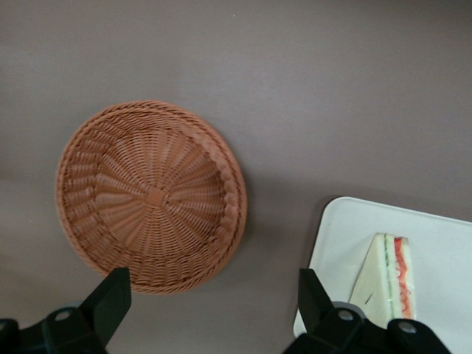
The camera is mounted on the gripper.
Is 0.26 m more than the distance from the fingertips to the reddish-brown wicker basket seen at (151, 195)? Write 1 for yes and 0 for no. 0
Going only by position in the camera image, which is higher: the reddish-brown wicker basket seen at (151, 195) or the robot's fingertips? the reddish-brown wicker basket seen at (151, 195)
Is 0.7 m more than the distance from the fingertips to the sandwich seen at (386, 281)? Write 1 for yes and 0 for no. 1
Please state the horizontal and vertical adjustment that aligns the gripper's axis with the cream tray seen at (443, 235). 0.335 m right; 0.079 m down
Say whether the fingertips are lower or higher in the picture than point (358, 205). lower
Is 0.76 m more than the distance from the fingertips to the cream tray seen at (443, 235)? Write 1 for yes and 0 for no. 1
